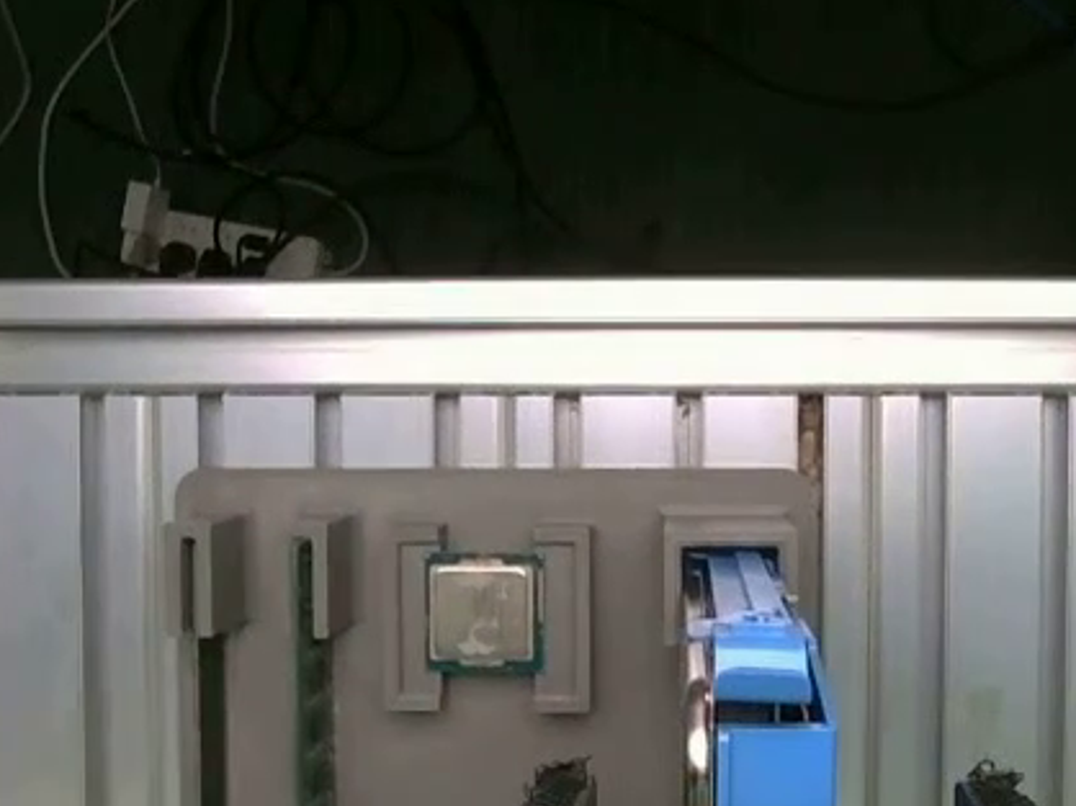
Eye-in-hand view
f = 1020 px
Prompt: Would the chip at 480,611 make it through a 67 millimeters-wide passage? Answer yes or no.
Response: yes

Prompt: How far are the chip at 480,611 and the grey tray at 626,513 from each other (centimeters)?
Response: 5 centimeters

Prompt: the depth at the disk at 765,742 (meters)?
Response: 0.17 meters

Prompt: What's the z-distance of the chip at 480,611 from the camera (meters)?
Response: 0.32 meters

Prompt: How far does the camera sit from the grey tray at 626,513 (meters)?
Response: 0.33 meters

